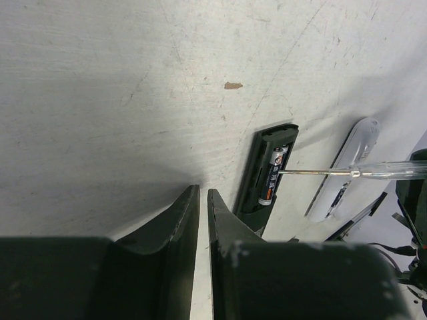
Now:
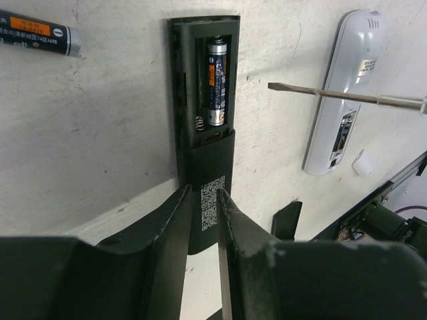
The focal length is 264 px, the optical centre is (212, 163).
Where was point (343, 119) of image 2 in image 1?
[343, 185]
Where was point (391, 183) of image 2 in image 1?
[352, 222]
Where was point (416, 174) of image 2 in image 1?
[369, 214]
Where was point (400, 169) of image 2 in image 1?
[360, 212]
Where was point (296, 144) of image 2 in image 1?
[307, 199]
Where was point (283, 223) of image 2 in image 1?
hidden
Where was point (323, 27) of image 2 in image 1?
[343, 129]
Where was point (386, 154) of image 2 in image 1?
[355, 202]
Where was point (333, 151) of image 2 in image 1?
[331, 206]
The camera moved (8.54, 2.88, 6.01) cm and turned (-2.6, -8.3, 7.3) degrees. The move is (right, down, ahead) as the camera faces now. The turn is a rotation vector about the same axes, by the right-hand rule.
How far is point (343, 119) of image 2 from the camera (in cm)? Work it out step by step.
Same point in image 1: (343, 185)
Lens distortion: small
Without the rotation = (343, 185) rotated by (2.6, 8.3, -7.3) degrees = (396, 154)
Shift in x = 396 - 343 = 53 px
Pixels from centre = 396 - 212 = 184 px
Depth = (focal length · move right - pixels from centre · move ahead) / shift = (264 · 8.54 - 184 · 6.01) / 53 = (2254.56 - 1105.84) / 53 = 1148.72 / 53 = 21.7 cm
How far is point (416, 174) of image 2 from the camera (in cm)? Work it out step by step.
Same point in image 1: (369, 214)
Lens distortion: small
Without the rotation = (369, 214) rotated by (2.6, 8.3, -7.3) degrees = (430, 182)
Shift in x = 430 - 416 = 14 px
Pixels from centre = 430 - 212 = 218 px
Depth = (focal length · move right - pixels from centre · move ahead) / shift = (264 · 8.54 - 218 · 6.01) / 14 = (2254.56 - 1310.18) / 14 = 944.38 / 14 = 67.5 cm
